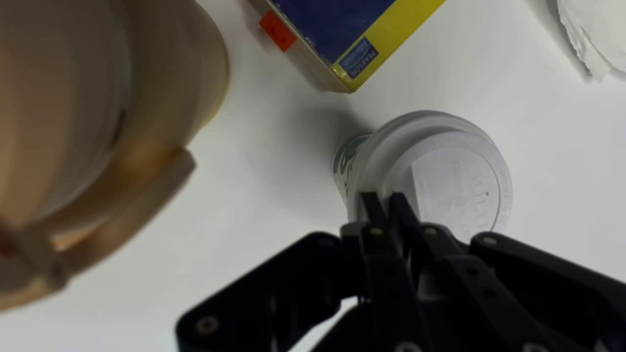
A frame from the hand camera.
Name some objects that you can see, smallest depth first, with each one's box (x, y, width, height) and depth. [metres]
white lidded paper cup: [333, 111, 180, 131]; 0.171 m
blue and yellow book: [250, 0, 195, 92]; 0.235 m

